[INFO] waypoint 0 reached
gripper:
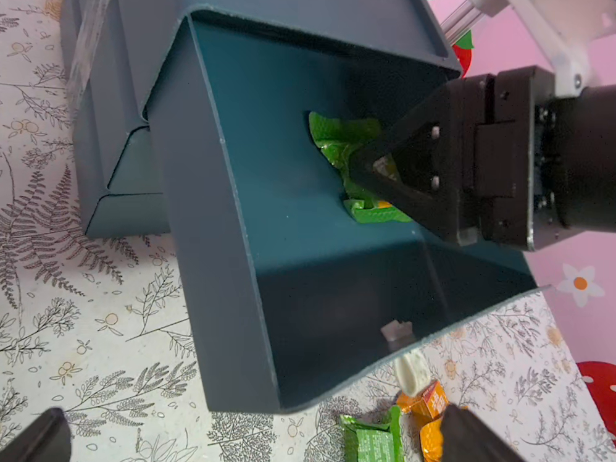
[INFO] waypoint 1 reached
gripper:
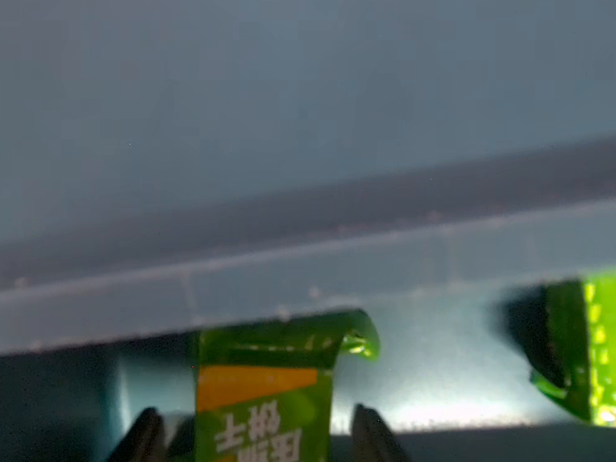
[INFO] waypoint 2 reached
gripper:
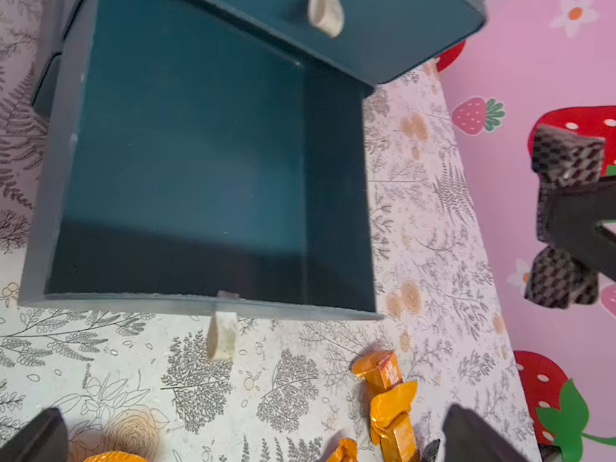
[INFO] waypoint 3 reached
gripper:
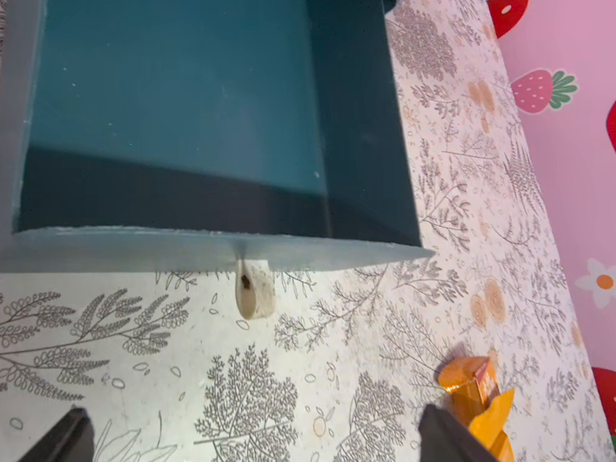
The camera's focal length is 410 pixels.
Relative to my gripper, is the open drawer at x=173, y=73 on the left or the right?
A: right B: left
B: left
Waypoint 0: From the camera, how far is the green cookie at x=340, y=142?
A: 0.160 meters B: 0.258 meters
B: 0.258 meters
